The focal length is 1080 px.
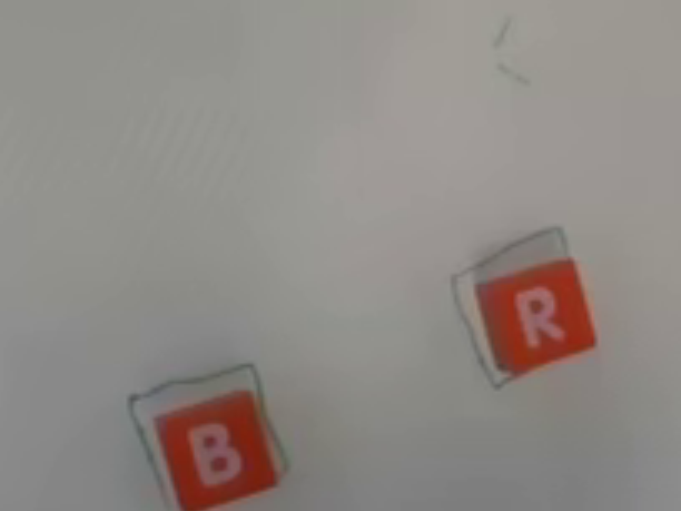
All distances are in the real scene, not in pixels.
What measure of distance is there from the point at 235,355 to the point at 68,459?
0.06 meters

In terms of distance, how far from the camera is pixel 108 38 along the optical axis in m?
0.33

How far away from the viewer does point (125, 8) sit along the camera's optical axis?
12.97 inches

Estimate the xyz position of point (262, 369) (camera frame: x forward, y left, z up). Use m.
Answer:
(0.334, 0.025, -0.035)

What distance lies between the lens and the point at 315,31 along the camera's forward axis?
34.4 centimetres

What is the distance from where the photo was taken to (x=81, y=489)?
0.32m

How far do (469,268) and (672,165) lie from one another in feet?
0.27

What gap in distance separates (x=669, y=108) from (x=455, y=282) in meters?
0.10

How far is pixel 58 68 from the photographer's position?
1.061ft

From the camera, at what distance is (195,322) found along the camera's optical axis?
0.33 m

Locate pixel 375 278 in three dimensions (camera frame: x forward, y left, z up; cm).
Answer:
(34.5, -1.1, -0.7)

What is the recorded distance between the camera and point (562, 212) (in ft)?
1.19

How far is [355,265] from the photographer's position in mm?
344

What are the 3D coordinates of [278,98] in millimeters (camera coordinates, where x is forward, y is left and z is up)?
(340, 20, 49)

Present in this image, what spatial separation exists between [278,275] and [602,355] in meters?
0.11

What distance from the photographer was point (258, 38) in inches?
13.36
